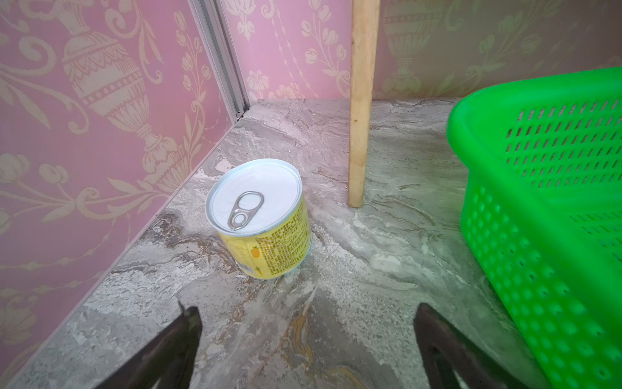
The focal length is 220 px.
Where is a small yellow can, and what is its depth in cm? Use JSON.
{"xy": [256, 207], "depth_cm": 15.7}
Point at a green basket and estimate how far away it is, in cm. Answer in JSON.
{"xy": [534, 134], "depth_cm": 17.0}
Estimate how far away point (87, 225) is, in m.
0.233
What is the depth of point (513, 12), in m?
0.296
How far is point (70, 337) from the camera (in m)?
0.172
